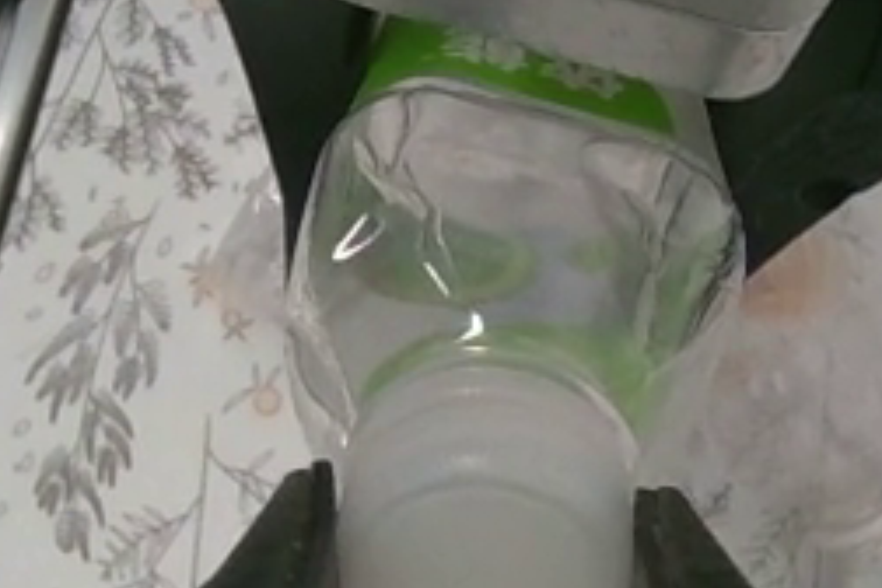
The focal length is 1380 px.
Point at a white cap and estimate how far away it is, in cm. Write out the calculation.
Location: (488, 474)
Edges: (341, 526), (628, 526)
Span in pixels = 628 - 341 = 287 px
True span ≈ 2.8 cm
Depth = focal length · true span / span in pixels = 1380 · 2.8 / 287 = 13.5 cm
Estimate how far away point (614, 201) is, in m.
0.166
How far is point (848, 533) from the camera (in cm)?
48.3
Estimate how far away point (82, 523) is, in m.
0.406
